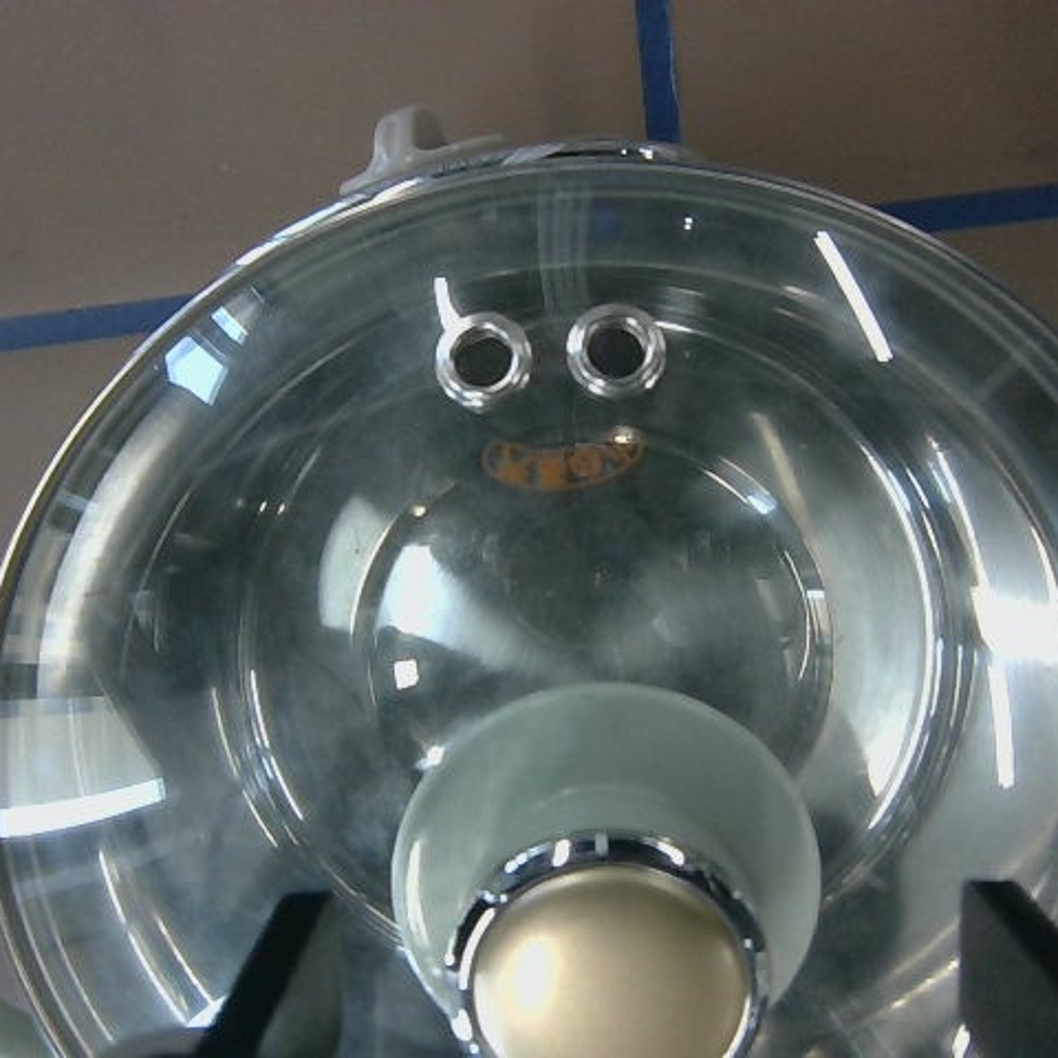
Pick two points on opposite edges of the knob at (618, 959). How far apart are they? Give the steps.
Actual span ≈ 3.9 cm
Opposite edges: (463, 959), (748, 959)
Apparent span = 748 - 463 = 285 px
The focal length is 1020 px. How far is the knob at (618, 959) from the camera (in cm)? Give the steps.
Distance from the camera = focal length · actual span / apparent span = 1020 · 3.9 / 285 = 14.0 cm
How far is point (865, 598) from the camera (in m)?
0.237
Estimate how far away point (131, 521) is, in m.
0.190
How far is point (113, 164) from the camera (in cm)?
30.3
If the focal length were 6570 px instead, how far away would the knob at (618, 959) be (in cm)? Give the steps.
Distance from the camera = focal length · actual span / apparent span = 6570 · 3.9 / 285 = 89.9 cm
